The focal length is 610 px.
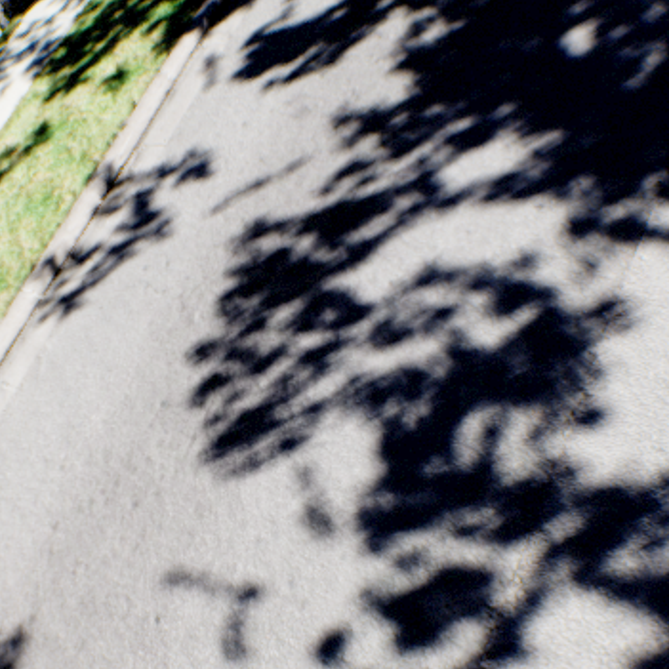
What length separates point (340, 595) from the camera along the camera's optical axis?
3.23 metres

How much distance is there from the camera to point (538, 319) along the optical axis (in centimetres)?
388

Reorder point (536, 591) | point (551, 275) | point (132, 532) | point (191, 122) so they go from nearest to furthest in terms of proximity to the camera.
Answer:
point (536, 591) < point (132, 532) < point (551, 275) < point (191, 122)

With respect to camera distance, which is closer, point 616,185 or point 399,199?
point 616,185

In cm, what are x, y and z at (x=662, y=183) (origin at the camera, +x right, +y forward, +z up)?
(187, 417, 83)

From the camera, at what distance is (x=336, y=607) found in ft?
10.5

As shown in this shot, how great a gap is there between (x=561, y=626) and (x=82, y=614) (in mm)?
2775

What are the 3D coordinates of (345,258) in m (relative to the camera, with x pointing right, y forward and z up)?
(0.04, 4.54, 0.50)

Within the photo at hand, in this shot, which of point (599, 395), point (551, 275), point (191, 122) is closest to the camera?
point (599, 395)

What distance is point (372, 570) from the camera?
3.27 meters

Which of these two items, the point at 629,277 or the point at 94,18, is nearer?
the point at 629,277

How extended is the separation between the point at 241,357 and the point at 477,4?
3457 mm

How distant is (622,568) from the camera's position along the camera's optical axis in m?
3.02

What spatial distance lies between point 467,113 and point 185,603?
156 inches

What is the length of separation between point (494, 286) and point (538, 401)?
0.83m

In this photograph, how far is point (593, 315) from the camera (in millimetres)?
3802

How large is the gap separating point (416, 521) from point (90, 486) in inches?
90.2

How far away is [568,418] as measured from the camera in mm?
3499

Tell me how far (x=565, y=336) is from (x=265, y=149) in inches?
117

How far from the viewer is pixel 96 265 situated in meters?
5.31

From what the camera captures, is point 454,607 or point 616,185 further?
point 616,185

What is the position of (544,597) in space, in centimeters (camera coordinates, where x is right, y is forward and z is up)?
(100, 302, -130)

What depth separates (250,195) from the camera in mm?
5193
